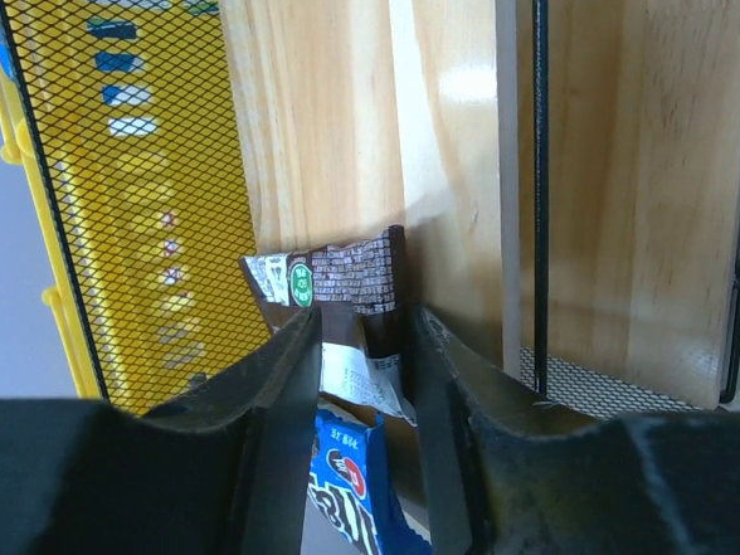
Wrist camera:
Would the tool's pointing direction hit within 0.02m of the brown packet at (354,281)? yes
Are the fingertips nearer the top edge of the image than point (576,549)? yes
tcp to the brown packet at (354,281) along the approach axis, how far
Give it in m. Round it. 0.01m
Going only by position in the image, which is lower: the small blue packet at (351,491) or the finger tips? the small blue packet at (351,491)
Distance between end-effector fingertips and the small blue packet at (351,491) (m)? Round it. 0.06m
